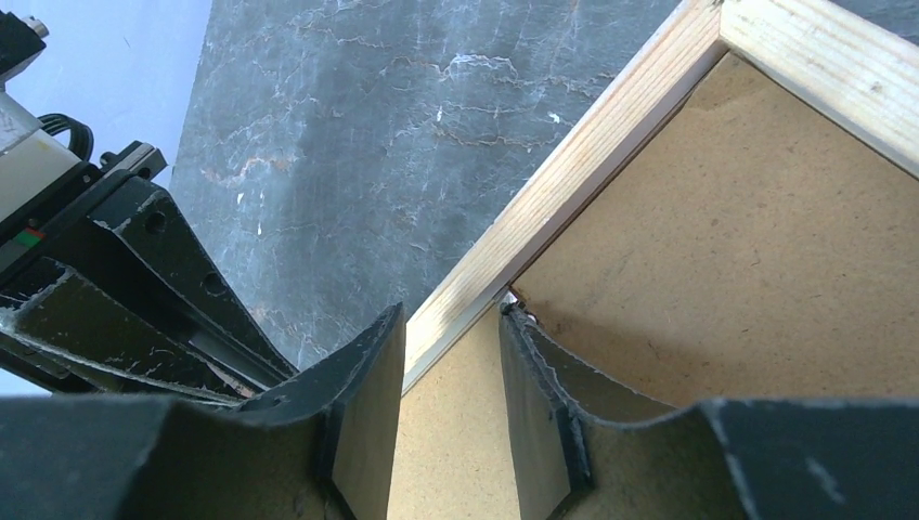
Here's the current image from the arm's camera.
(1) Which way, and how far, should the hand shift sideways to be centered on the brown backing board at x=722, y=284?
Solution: 6.7cm right
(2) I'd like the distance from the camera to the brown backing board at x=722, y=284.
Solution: About 11.4cm
